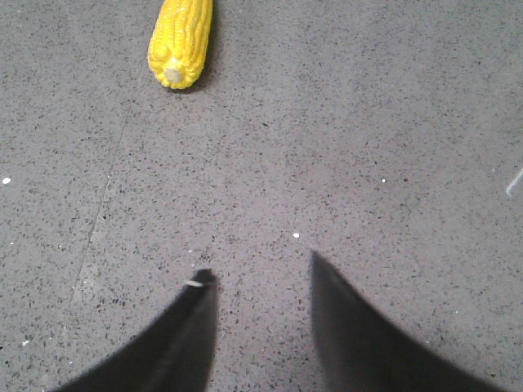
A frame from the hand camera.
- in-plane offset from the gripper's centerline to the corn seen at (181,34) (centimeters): left: 7.3, then up: 7.1
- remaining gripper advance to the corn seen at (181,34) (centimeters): 27.7
